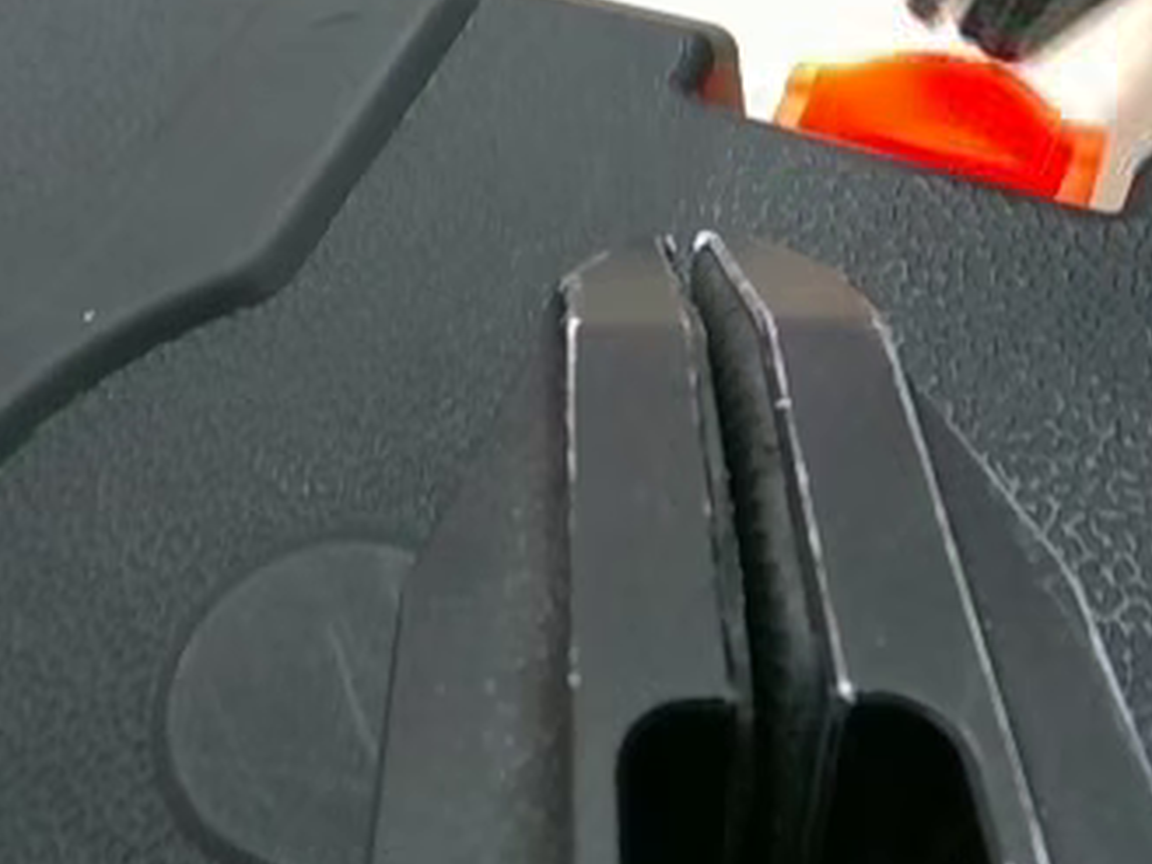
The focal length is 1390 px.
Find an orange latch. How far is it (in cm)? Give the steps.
Location: (936, 117)
Endpoints: (795, 68), (1105, 154)
Size in pixels = √((1105 − 795)² + (154 − 68)²) = 322 px
Actual size ≈ 3.1 cm
Distance = focal length × actual size / size in pixels = 1390 × 3.1 / 322 = 13.4 cm
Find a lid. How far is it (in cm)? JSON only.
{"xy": [120, 554], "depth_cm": 10.6}
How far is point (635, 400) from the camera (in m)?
0.07
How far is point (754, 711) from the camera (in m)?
0.06
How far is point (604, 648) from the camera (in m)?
0.06
